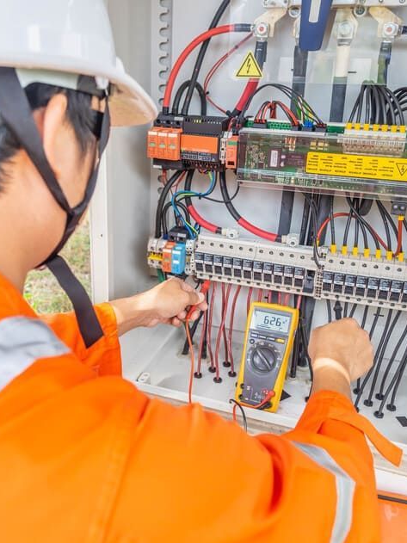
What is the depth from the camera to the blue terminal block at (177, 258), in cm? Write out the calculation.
Opposite edges: (179, 242), (178, 275)
Physical size across the line of sight ≈ 9.2 cm
Size in pixels = √((179 - 178)² + (275 - 242)²) = 33 px
Focal length ≈ 530 px
Depth = focal length × physical size / size in pixels = 530 × 9.2 / 33 = 147.8 cm
